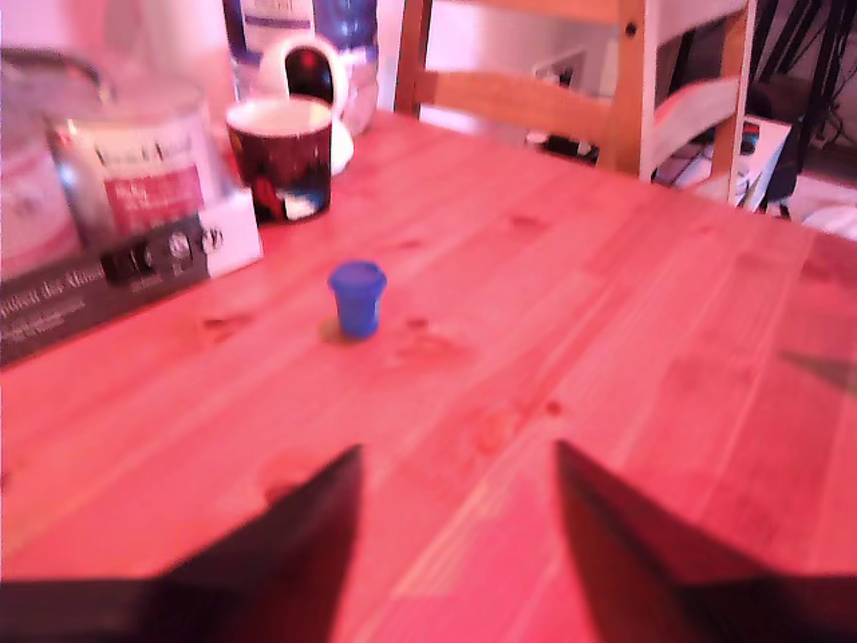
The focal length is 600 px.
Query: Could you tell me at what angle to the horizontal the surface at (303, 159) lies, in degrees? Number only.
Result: 86
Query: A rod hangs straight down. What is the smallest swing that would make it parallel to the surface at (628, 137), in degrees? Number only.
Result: 5
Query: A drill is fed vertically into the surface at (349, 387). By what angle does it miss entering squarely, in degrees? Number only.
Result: 0
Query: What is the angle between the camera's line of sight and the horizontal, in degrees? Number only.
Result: 36
